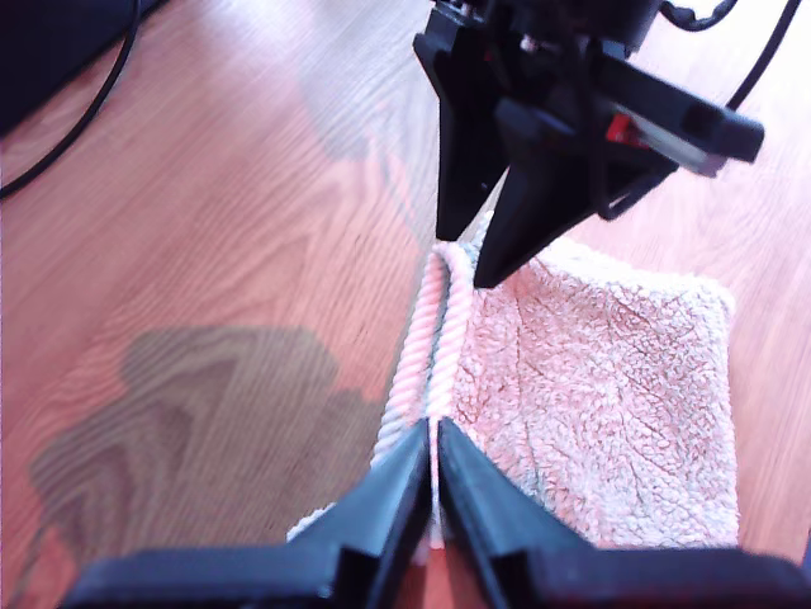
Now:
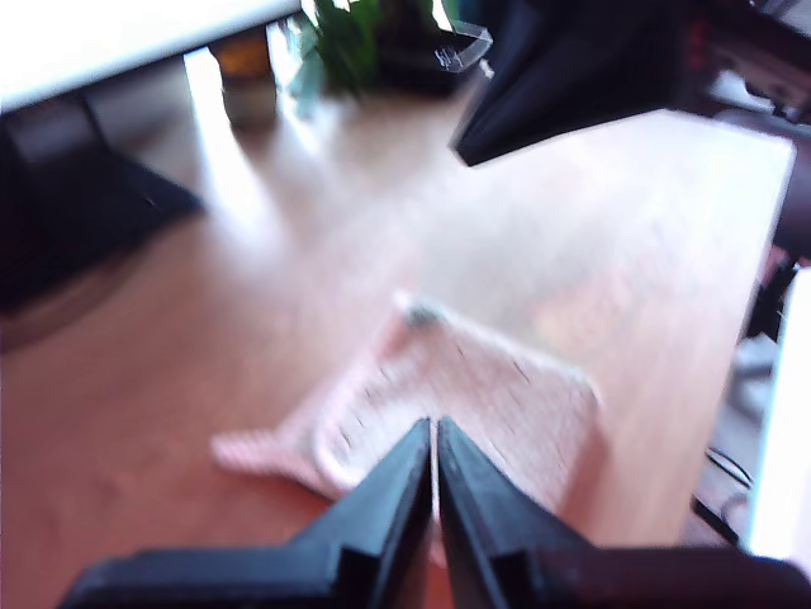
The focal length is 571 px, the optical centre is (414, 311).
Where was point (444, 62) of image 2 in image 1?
out of view
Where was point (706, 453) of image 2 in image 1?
out of view
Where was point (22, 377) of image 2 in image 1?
[20, 257]
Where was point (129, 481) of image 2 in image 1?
[199, 397]
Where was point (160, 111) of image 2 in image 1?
out of view
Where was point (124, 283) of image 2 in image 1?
[117, 108]
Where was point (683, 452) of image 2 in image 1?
out of view
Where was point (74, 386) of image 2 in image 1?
[93, 268]
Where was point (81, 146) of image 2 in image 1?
out of view
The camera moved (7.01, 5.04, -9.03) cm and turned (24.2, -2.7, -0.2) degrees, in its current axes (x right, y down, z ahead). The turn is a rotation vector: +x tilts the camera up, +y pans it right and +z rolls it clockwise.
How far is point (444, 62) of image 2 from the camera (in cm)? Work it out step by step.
In image 1: out of view, so can't triangulate
Depth ≈ 66.6 cm
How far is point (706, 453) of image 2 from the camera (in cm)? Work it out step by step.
In image 1: out of view, so can't triangulate
Depth ≈ 34.8 cm
